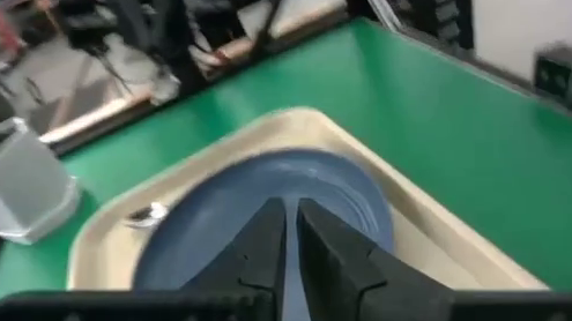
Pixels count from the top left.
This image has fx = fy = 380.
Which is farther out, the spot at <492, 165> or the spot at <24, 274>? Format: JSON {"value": "spot at <24, 274>"}
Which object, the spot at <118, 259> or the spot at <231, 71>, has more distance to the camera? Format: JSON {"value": "spot at <231, 71>"}
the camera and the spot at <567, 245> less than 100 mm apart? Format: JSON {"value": false}
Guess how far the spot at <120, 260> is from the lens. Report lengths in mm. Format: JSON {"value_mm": 464}
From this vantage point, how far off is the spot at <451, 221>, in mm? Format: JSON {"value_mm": 342}
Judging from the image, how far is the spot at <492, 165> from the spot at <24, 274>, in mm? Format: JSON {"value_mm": 618}
